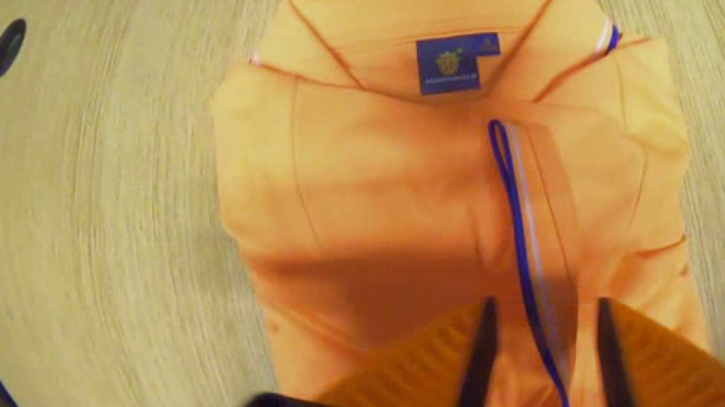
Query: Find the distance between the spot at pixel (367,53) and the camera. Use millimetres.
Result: 221 mm
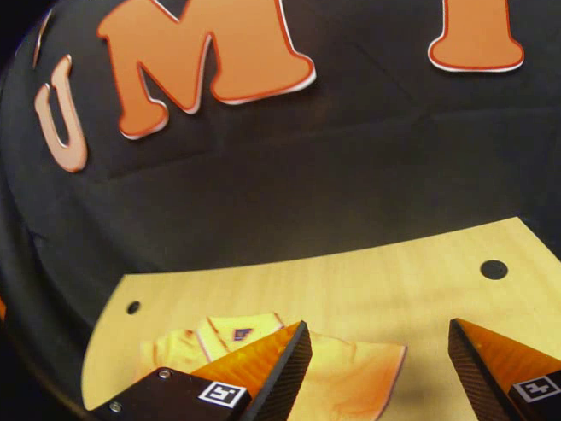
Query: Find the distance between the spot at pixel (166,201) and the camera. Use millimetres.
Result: 543 mm
